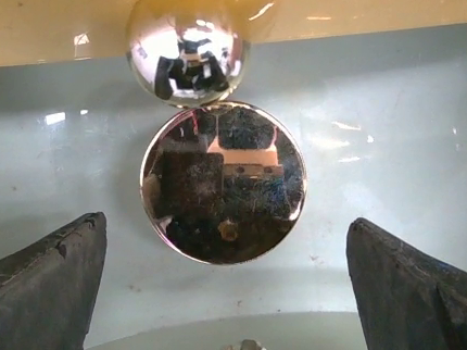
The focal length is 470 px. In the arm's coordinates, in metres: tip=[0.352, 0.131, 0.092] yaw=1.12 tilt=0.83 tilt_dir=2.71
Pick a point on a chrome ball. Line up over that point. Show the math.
Chrome ball: pixel (187, 44)
Where the gripper would land: (224, 219)
Offset right in the image ≈ -0.004 m
Offset up in the image ≈ 0.043 m
Image right, in the arm's axes = (cos(yaw), sin(yaw)) = (cos(1.12), sin(1.12)) = (0.436, 0.900)
Image up, in the arm's axes = (-sin(yaw), cos(yaw)) = (-0.900, 0.436)
Move = offset right × image right + offset up × image up = -0.004 × (0.436, 0.900) + 0.043 × (-0.900, 0.436) = (-0.040, 0.015) m
New position = tip + move = (0.352, 0.131) + (-0.040, 0.015) = (0.312, 0.146) m
Distance to move = √((-0.040)² + 0.015²) = 0.043 m
Lined up already (within 0.02 m)? 0.043 ≥ 0.02, so no
